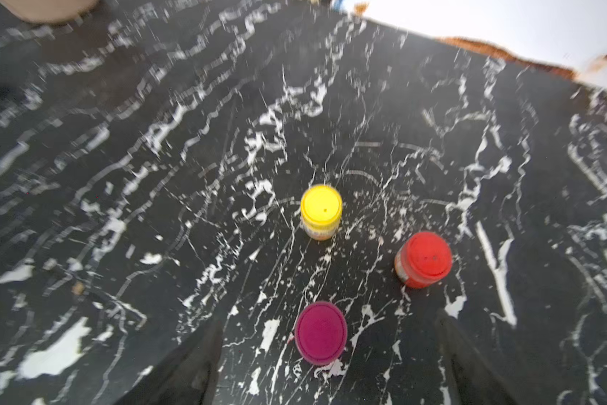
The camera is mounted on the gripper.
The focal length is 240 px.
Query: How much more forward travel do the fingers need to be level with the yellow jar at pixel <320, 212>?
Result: About 3.8in along the axis.
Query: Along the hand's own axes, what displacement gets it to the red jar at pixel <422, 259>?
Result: Go 2.5in to the right, 1.2in down and 2.9in forward.
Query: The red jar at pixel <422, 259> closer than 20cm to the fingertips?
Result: yes
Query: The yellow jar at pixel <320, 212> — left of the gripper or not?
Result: yes
